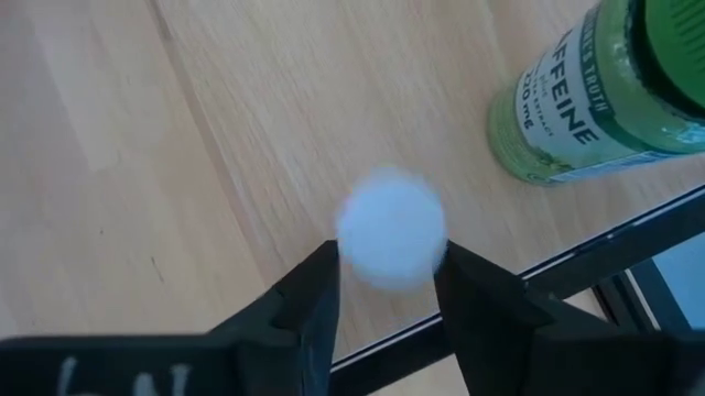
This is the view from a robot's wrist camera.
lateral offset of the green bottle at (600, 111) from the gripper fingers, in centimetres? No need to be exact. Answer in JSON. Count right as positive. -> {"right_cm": 5}
